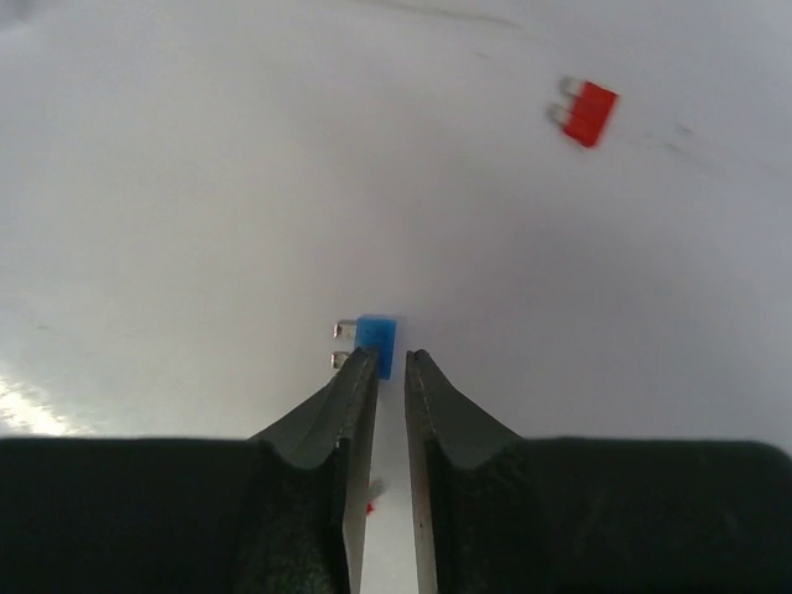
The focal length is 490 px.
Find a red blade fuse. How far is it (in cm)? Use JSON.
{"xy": [584, 123], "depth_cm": 15.9}
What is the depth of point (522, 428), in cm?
17.1
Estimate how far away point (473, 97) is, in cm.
15.4
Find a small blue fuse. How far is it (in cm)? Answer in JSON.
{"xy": [369, 331], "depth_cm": 15.4}
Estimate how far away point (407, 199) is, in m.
0.153
